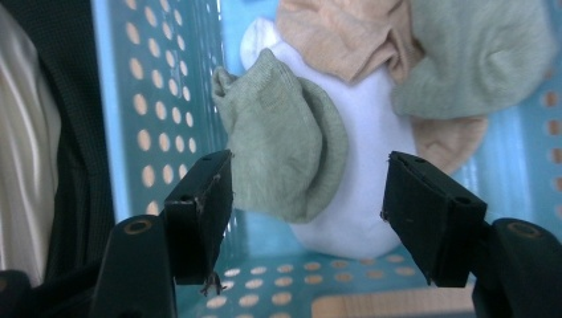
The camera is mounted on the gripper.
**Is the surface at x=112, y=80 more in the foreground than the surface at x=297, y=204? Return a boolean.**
true

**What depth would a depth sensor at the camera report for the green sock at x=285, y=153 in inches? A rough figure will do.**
5

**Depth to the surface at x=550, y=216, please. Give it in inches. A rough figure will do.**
6

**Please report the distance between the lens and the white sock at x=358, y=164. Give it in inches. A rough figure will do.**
6

